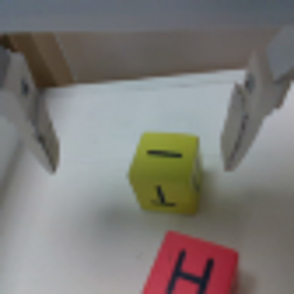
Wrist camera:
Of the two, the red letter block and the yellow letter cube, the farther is the yellow letter cube.
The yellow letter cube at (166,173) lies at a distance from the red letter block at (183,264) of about five centimetres.
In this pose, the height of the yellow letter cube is four centimetres.
